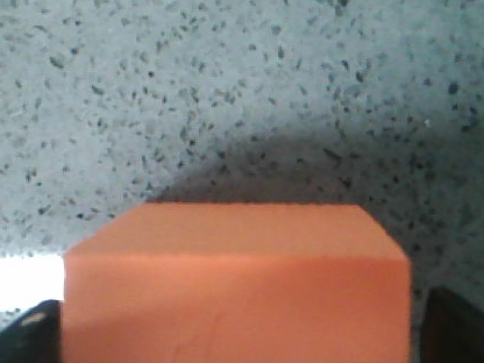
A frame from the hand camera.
- pre-approach end effector alignment for the orange cube: 0.4 centimeters left; 1.2 centimeters up.
- the orange cube distance to camera: 9.8 centimeters.
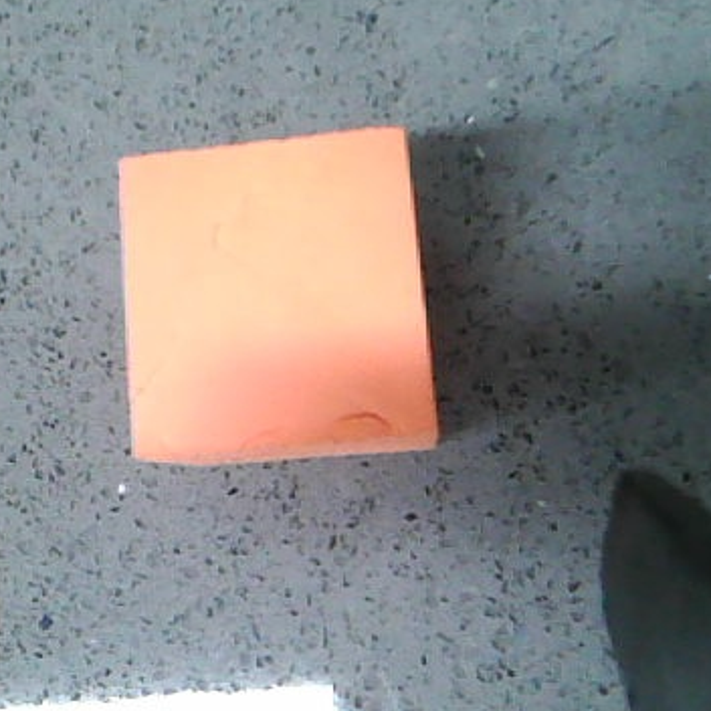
- the orange cube distance to camera: 19.7 centimeters.
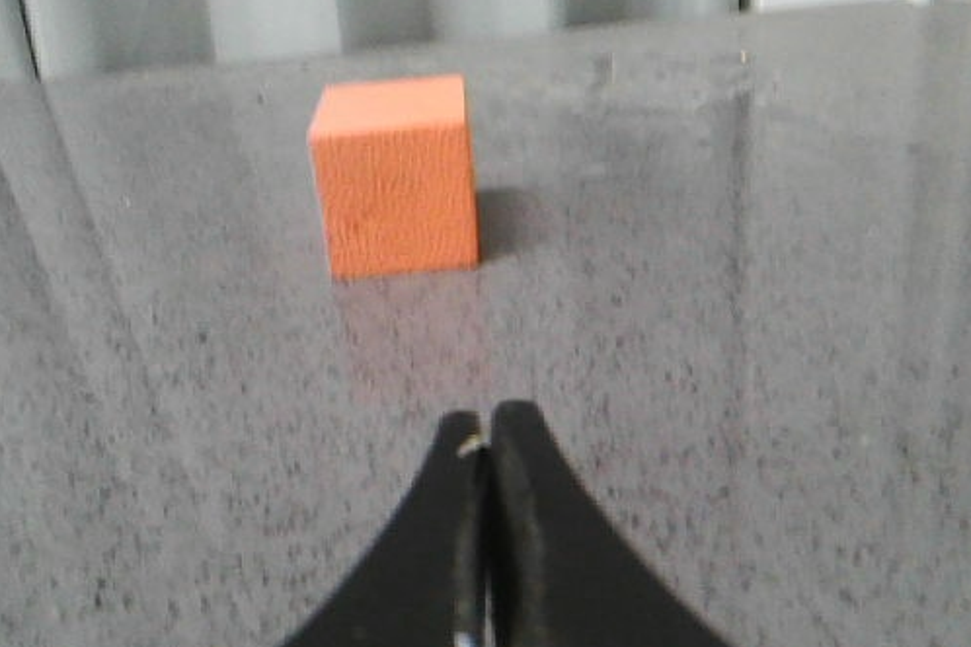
- the orange cube distance to camera: 35.5 centimeters.
